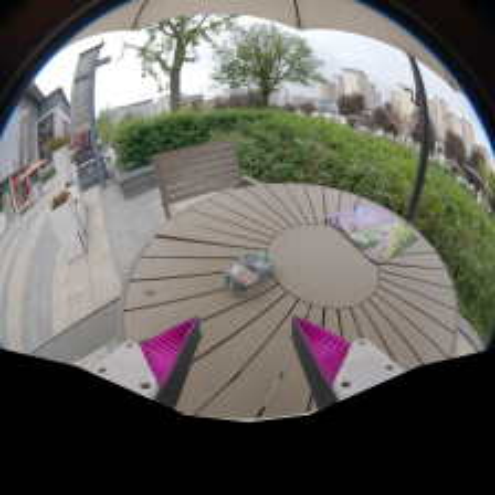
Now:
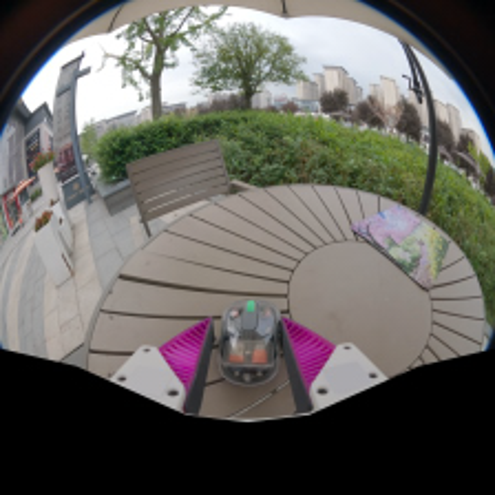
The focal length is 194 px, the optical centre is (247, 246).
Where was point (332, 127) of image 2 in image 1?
[343, 131]
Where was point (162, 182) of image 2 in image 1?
[183, 173]
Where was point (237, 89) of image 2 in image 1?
[255, 86]
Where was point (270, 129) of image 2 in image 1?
[283, 129]
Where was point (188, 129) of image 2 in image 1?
[206, 123]
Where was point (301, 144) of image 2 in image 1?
[310, 146]
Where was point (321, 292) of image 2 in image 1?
[289, 251]
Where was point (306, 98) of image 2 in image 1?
[324, 99]
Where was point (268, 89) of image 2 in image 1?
[286, 87]
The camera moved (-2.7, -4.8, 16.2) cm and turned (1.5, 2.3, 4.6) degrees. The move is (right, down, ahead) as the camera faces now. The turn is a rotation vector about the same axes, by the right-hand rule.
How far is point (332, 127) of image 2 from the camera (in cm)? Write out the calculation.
Same point in image 1: (343, 131)
Lens distortion: too large to triangulate
Estimated depth ≈ 229.6 cm
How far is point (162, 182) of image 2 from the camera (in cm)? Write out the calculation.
Same point in image 1: (183, 173)
Lens distortion: too large to triangulate
Estimated depth ≈ 81.9 cm
